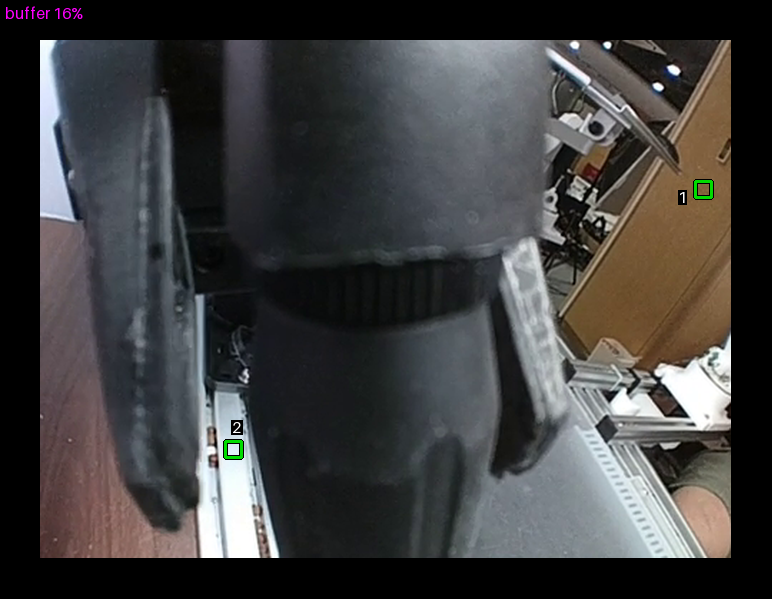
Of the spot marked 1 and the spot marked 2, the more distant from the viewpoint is the spot marked 1.
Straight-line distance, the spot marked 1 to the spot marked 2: 2.703 metres.
